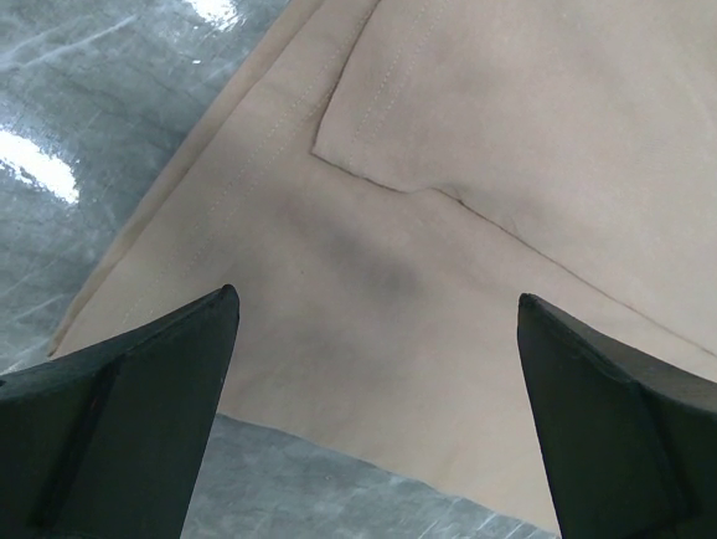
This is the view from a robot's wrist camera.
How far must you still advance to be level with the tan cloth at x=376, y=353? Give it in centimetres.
2.5 cm.
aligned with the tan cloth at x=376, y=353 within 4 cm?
No.
